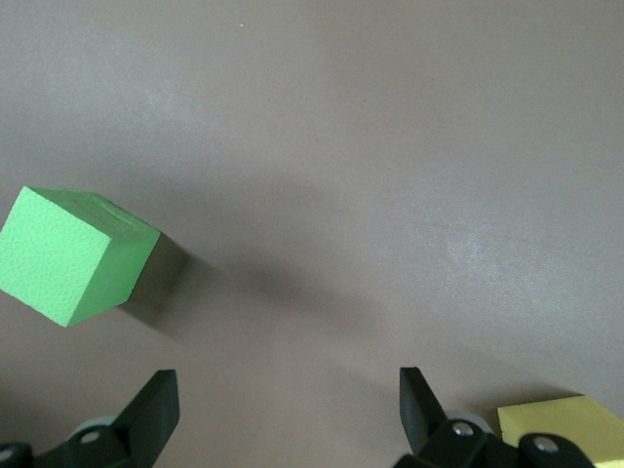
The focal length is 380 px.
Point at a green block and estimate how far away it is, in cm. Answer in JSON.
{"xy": [74, 253], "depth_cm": 21.4}
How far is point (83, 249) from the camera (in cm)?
21.4
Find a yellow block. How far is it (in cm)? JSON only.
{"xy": [575, 418], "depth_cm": 23.3}
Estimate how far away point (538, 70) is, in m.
0.247
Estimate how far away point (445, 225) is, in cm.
25.6
